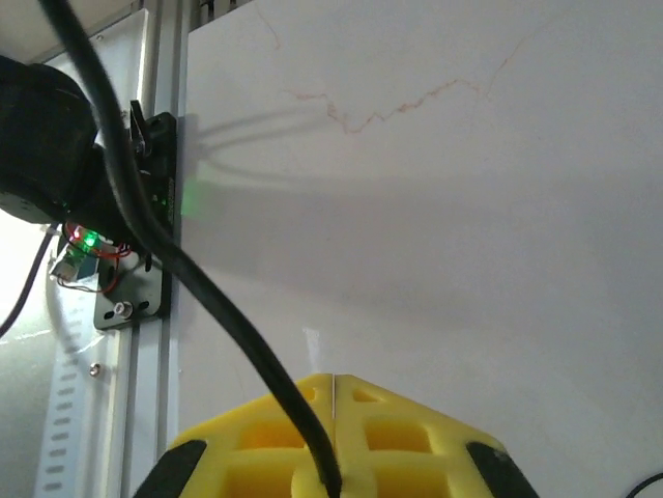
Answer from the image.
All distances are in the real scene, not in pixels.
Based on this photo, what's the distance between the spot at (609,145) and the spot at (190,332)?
About 29.1 centimetres.
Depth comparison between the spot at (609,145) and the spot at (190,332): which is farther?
The spot at (190,332).
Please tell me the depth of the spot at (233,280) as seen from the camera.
About 29.3 centimetres.
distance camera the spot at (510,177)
About 24.2 centimetres.
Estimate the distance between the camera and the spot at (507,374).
About 20.7 centimetres.
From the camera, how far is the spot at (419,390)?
About 22.0 centimetres.
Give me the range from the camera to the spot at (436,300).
About 23.4 centimetres.
